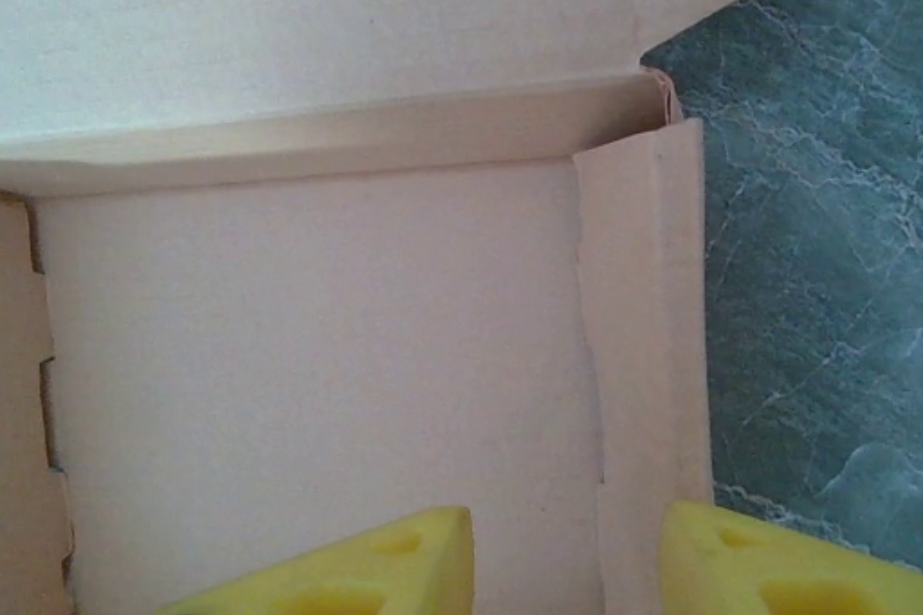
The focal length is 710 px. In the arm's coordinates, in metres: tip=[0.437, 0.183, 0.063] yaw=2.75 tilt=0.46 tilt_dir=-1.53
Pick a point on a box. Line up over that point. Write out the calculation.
Box: at (338, 145)
Going straight down, the gripper lands at: (604, 458)
Offset right in the picture ~ -0.046 m
Offset up in the picture ~ 0.056 m
Picture right, in the arm's axes = (cos(yaw), sin(yaw)) = (cos(2.75), sin(2.75)) = (-0.924, 0.382)
Picture up, in the arm's axes = (-sin(yaw), cos(yaw)) = (-0.382, -0.924)
Move = offset right * picture right + offset up * picture up = -0.046 * (-0.924, 0.382) + 0.056 * (-0.382, -0.924) = (0.021, -0.069) m
New position = tip + move = (0.437, 0.183) + (0.021, -0.069) = (0.458, 0.114) m
Distance to move = sqrt(0.021**2 + (-0.069)**2) = 0.072 m
Lined up to begin with (within 0.02 m)? 0.072 >= 0.02, so no
